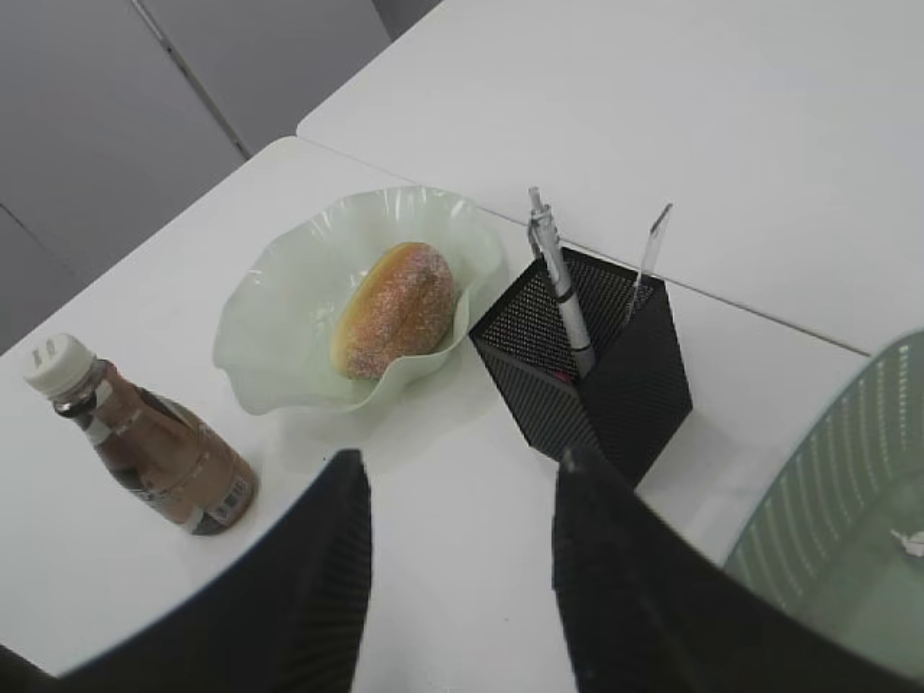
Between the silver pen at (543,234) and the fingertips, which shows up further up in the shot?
the silver pen at (543,234)
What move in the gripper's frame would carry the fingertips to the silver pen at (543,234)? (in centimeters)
4.8 centimeters right / 3.8 centimeters down / 24.7 centimeters forward
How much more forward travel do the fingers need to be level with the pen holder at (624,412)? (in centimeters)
roughly 19.7 centimeters
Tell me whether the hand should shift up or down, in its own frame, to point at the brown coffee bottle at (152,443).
down
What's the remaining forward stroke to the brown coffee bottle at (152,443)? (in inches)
roughly 9.9 inches
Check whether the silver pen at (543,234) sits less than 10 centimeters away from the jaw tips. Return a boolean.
false
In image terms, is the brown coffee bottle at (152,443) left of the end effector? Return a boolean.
true
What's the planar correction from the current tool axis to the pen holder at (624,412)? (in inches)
3.4 inches right / 4.5 inches down
